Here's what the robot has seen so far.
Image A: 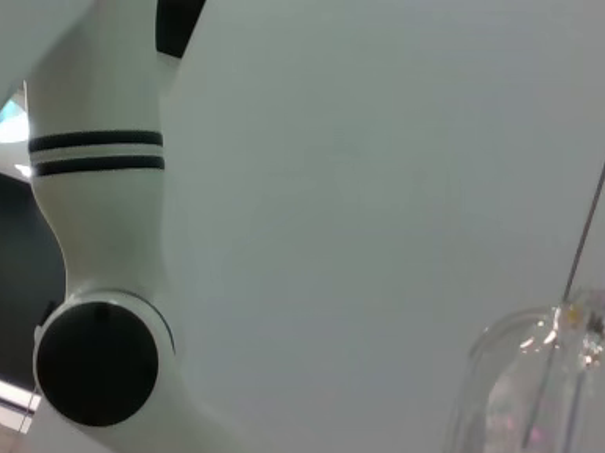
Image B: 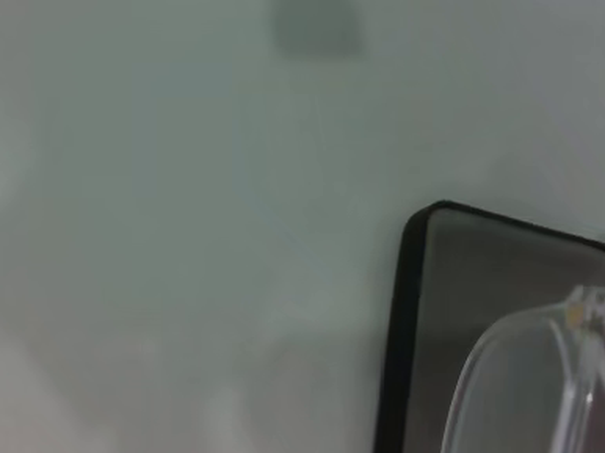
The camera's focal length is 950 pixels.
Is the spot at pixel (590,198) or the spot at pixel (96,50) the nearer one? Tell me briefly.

Should be the spot at pixel (96,50).

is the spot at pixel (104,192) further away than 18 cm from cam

yes

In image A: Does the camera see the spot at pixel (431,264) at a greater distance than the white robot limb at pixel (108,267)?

yes

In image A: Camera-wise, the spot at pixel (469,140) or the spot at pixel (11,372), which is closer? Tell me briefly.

The spot at pixel (469,140) sits closer.

